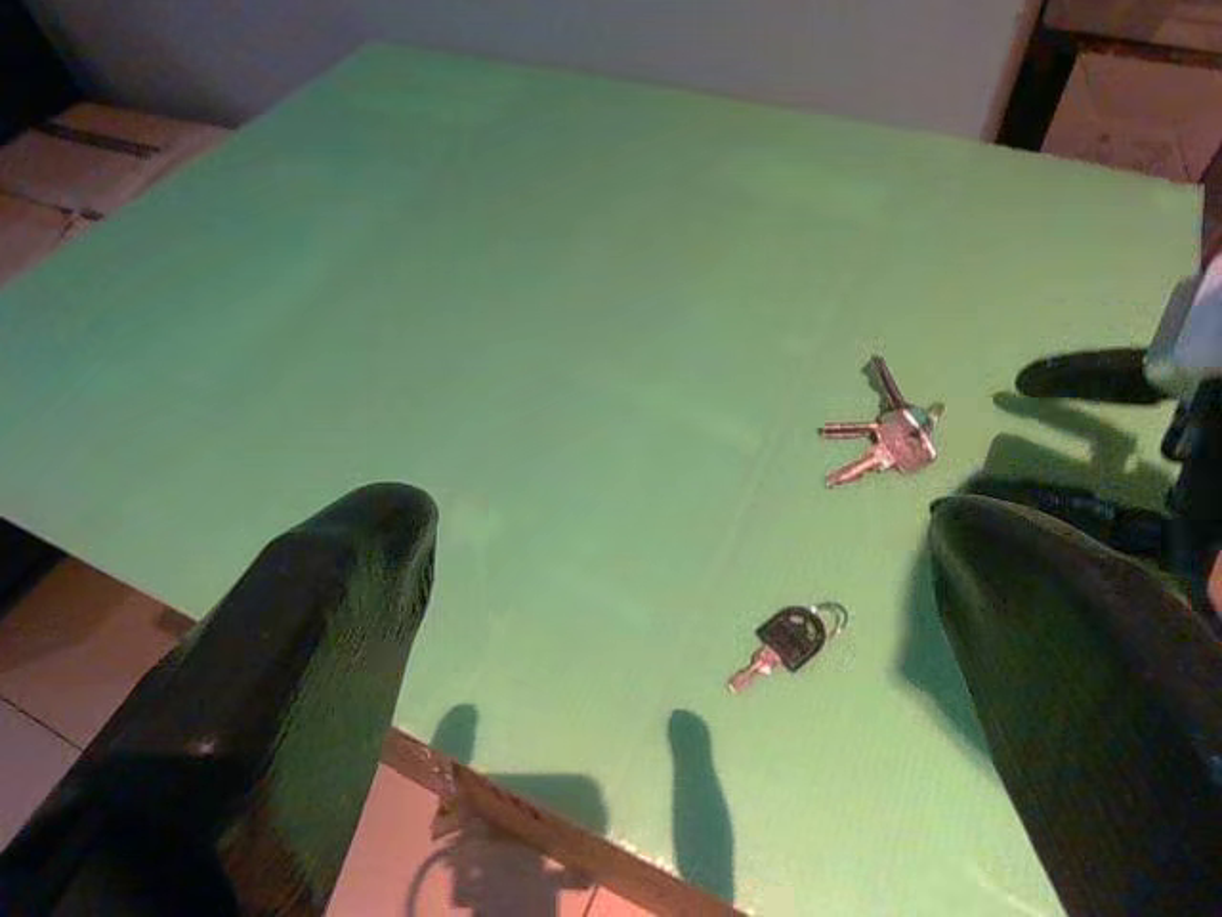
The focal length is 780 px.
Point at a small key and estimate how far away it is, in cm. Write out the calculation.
Location: (795, 631)
Endpoints: (764, 622), (801, 666)
Span in pixels = √((801 − 764)² + (666 − 622)²) = 57 px
Physical span ≈ 2.0 cm
Depth = focal length × physical span ÷ span in pixels = 780 × 2.0 ÷ 57 = 27.4 cm
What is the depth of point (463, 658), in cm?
29.0
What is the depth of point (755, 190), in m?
0.470
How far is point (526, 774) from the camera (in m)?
0.266
